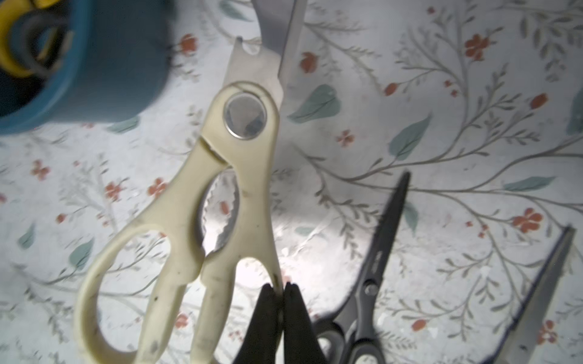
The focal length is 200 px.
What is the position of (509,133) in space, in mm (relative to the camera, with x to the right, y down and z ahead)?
(139, -26, 124)

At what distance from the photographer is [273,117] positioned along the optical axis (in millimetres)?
75

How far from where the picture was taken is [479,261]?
13.6 centimetres

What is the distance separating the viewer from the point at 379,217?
0.451ft

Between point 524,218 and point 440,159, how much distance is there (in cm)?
6.5

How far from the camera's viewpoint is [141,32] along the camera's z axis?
10.9 centimetres

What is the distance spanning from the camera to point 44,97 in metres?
0.080

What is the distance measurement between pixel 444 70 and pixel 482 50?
2.2 cm

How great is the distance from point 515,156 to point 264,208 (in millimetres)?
159

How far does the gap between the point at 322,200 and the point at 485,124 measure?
108mm

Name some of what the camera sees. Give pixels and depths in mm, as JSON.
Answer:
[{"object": "cream-white scissors", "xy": [221, 189], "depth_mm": 142}]

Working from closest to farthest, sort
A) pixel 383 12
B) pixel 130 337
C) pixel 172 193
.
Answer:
pixel 172 193, pixel 383 12, pixel 130 337

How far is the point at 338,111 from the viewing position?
13.0 centimetres

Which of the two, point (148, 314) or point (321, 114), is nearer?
point (148, 314)

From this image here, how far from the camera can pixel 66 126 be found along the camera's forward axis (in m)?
0.145

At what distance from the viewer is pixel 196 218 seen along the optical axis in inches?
3.23

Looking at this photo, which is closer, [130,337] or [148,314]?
[148,314]

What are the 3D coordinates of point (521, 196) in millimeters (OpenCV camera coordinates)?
(151, 11, 129)
